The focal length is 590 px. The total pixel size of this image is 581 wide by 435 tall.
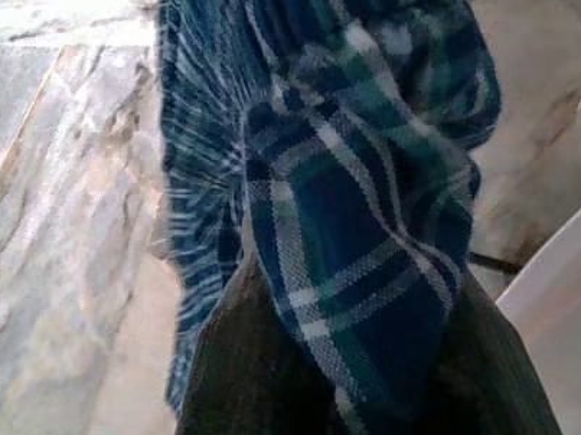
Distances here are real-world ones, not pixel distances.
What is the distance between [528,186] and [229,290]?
928 mm

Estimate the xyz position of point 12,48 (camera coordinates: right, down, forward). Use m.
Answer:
(-0.571, -0.347, 1.182)

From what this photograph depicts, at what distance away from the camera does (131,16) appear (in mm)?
1195

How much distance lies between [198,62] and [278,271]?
0.252ft

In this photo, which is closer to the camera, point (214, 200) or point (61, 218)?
point (214, 200)

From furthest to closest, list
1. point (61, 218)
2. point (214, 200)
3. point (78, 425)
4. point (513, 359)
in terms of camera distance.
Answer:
1. point (61, 218)
2. point (78, 425)
3. point (214, 200)
4. point (513, 359)

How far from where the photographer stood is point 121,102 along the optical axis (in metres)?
1.08

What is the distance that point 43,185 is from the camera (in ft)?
3.29

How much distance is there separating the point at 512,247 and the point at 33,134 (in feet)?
2.77

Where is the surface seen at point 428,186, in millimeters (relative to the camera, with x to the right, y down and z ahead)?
(16, -4, 68)

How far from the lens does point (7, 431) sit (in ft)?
2.66

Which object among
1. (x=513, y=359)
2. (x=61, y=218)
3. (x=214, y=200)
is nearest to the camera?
(x=513, y=359)

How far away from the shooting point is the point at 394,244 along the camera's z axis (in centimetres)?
6.1

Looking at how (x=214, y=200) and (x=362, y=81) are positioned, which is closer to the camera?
(x=362, y=81)

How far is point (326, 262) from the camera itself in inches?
2.35

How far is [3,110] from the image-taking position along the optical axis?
3.599 ft

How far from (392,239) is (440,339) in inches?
0.46

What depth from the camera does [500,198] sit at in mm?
912

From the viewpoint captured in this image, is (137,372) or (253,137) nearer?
(253,137)

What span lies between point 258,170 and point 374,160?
0.01 metres

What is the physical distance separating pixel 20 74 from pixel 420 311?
1.25 meters

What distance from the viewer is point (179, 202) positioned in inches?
6.65

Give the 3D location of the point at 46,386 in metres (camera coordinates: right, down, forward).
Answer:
(-0.343, 0.238, 0.834)
